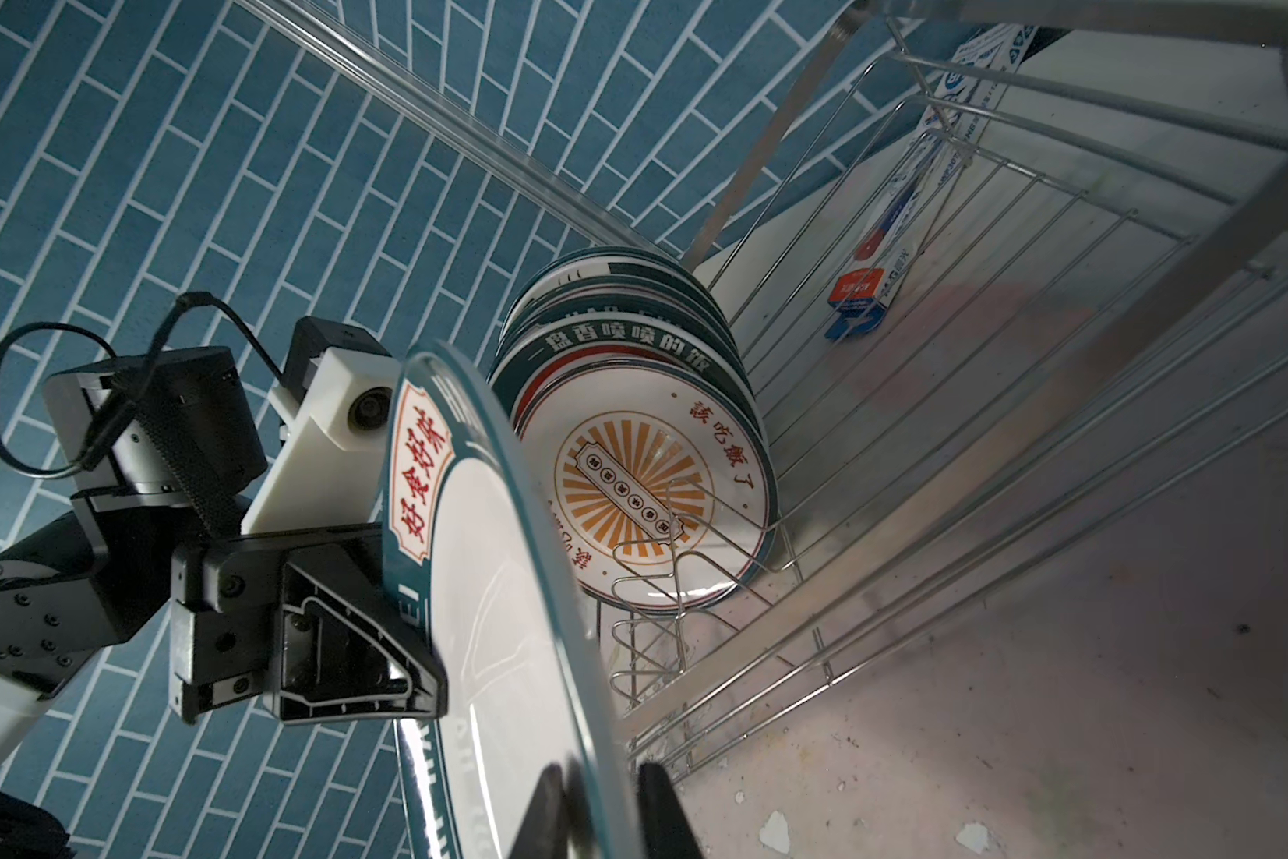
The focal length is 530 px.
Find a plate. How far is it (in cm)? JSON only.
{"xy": [644, 453], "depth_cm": 32.1}
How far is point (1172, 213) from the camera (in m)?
0.222
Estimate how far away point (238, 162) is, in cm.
62.2
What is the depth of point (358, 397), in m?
0.183
